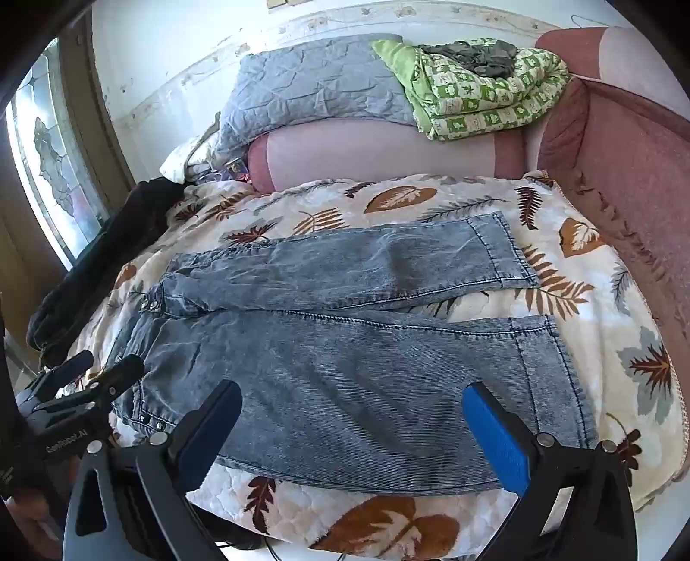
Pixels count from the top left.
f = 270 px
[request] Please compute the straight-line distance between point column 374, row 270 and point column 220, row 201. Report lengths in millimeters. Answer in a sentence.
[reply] The direct distance between point column 374, row 270 and point column 220, row 201 works out to 595 mm.
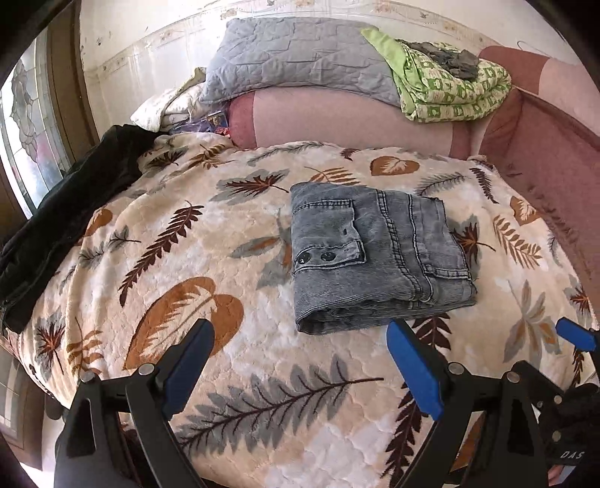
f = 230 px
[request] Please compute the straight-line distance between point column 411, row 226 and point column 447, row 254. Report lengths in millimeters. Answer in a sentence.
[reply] The direct distance between point column 411, row 226 and point column 447, row 254 works out to 57 mm.
